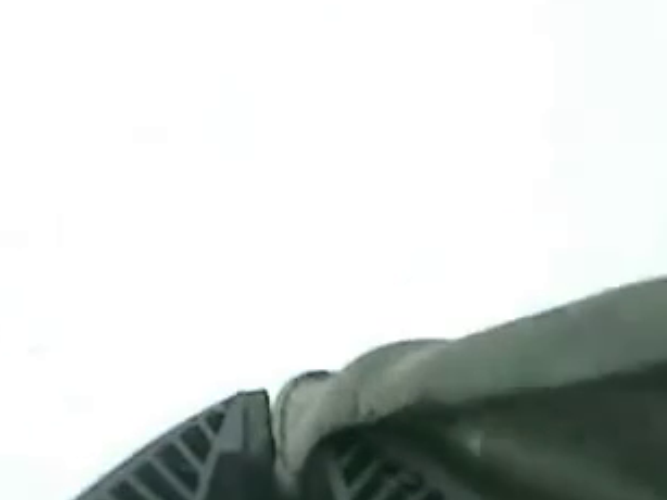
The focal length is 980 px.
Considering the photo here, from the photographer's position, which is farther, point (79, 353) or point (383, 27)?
point (79, 353)

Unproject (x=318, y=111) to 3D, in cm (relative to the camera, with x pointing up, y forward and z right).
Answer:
(7.3, 51.9, -0.8)

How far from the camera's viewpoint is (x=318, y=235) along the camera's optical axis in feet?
1.82

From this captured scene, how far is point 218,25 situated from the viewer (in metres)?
0.50

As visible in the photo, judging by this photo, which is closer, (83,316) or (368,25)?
(368,25)

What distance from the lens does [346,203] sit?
54.4 centimetres

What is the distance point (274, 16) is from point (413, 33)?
71 millimetres

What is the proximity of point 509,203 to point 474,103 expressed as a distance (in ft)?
0.21

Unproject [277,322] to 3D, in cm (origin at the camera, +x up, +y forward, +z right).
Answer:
(-4.3, 58.0, -3.3)

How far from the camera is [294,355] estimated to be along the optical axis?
1.932 ft

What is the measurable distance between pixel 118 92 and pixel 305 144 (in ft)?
0.33

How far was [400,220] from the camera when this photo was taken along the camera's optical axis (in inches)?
21.65

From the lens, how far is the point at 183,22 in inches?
19.54

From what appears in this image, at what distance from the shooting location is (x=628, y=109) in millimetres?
519

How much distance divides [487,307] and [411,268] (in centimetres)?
5.3

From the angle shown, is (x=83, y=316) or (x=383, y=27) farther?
(x=83, y=316)

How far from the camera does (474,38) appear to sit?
0.50 m

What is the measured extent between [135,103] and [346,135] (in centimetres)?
11.2

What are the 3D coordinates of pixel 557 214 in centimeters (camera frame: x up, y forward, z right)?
(2.0, 54.8, 12.5)

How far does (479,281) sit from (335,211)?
0.10 metres

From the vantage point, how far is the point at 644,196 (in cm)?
54.4
